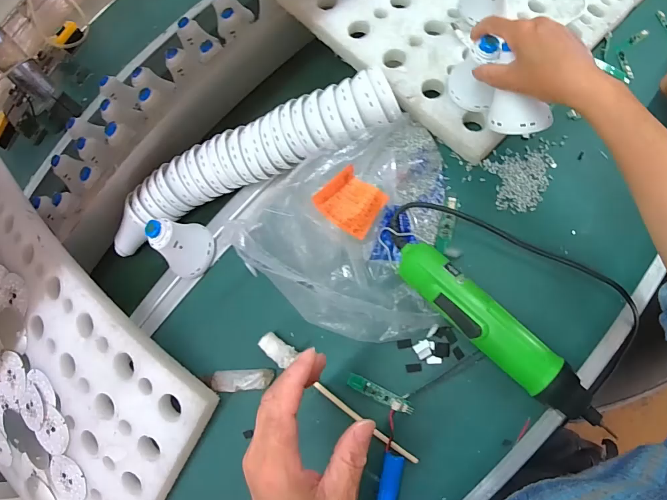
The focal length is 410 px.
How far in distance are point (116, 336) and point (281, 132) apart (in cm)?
28.2

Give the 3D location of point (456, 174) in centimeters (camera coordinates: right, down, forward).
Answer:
(13.2, -8.2, 42.3)

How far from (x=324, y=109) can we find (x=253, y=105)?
20.0cm

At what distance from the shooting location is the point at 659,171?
0.714ft

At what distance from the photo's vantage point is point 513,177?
15.83 inches

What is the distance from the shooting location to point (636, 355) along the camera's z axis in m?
0.463

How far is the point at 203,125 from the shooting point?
52.9 cm

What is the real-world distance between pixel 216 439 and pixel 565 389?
1.176ft

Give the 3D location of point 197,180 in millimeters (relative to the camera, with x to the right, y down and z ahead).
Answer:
(-159, -77, 447)

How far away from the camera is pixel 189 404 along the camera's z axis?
0.380 metres

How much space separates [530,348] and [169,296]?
15.82 inches

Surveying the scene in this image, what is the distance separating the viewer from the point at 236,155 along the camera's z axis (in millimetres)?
427

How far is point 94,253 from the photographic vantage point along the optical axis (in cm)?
48.3

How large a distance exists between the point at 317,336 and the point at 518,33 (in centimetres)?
34.3

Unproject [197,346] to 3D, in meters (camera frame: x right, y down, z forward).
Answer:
(-0.159, 0.108, 0.440)

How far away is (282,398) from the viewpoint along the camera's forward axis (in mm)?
222

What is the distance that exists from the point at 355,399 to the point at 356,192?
0.197 m

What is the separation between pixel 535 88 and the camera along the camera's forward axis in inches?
10.89
